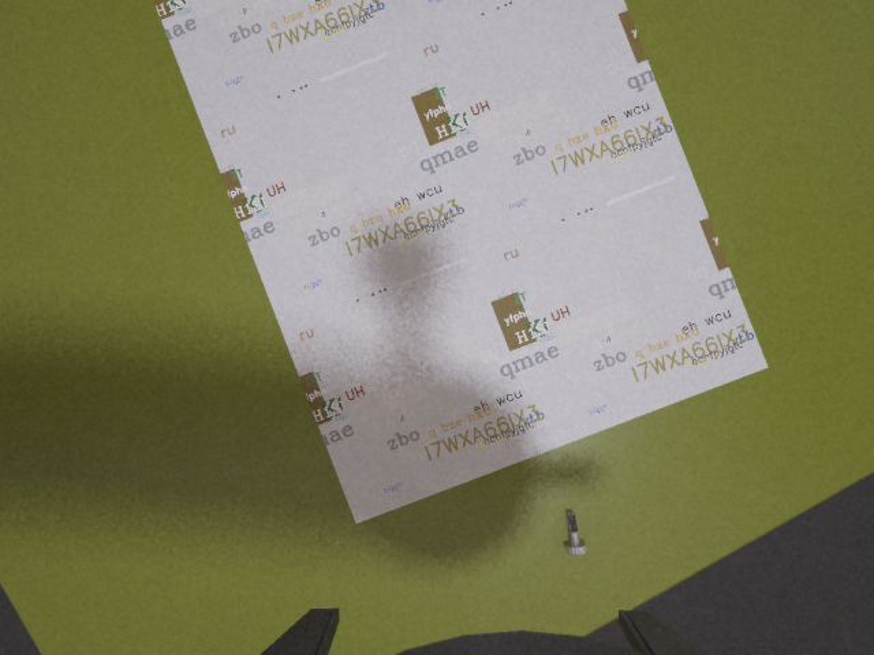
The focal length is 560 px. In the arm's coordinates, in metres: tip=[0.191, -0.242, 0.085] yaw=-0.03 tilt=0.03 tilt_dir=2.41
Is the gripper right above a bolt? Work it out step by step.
Bolt: at (574, 542)
Spot straight below the gripper: (467, 487)
Error right in the picture ~ 0.050 m
Error up in the picture ~ -0.023 m
Picture right, in the arm's axes = (cos(yaw), sin(yaw)) = (cos(-0.03), sin(-0.03)) = (1.000, -0.030)
Picture up, in the arm's axes = (-sin(yaw), cos(yaw)) = (0.030, 1.000)
Move = error right * picture right + error up * picture up = 0.050 * (1.000, -0.030) + (-0.023) * (0.030, 1.000) = (0.049, -0.025) m
New position = tip + move = (0.191, -0.242) + (0.049, -0.025) = (0.240, -0.267) m
Length of the move = sqrt(0.049**2 + (-0.025)**2) = 0.055 m
Lined up (within 0.02 m)? 0.055 >= 0.02, so no
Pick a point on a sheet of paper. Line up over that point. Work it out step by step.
Sheet of paper: at (462, 225)
Spot straight below the gripper: (467, 487)
Error right in the picture ~ -0.003 m
Error up in the picture ~ 0.126 m
Picture right, in the arm's axes = (cos(yaw), sin(yaw)) = (cos(-0.03), sin(-0.03)) = (1.000, -0.030)
Picture up, in the arm's axes = (-sin(yaw), cos(yaw)) = (0.030, 1.000)
Move = error right * picture right + error up * picture up = -0.003 * (1.000, -0.030) + 0.126 * (0.030, 1.000) = (0.001, 0.126) m
New position = tip + move = (0.191, -0.242) + (0.001, 0.126) = (0.192, -0.116) m
Length of the move = sqrt(0.001**2 + 0.126**2) = 0.126 m
Lined up already (within 0.02 m)? 0.126 >= 0.02, so no
